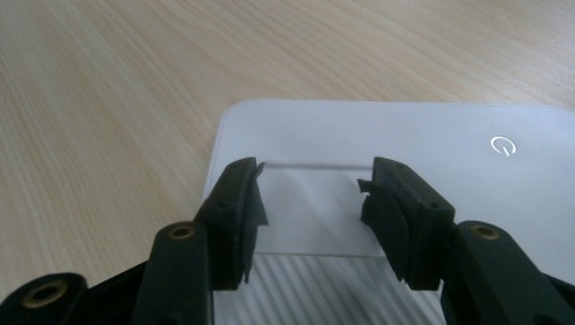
Input: Judging by depth only, is point 101,95 nearer to the viewer than the power symbol located at 503,145?
A) No
B) Yes
Output: A
Input: farther from camera: point 373,217 than point 435,19?
A) Yes
B) No
Output: B
Input: Work out whether point 309,190 or point 421,295 is the more distant one.
A) point 421,295
B) point 309,190
Output: B
Input: please estimate depth for point 346,213
A) 124 millimetres
B) 71 millimetres
Output: A
Input: Estimate depth: point 426,156.
A) 73 millimetres
B) 138 millimetres
Output: B
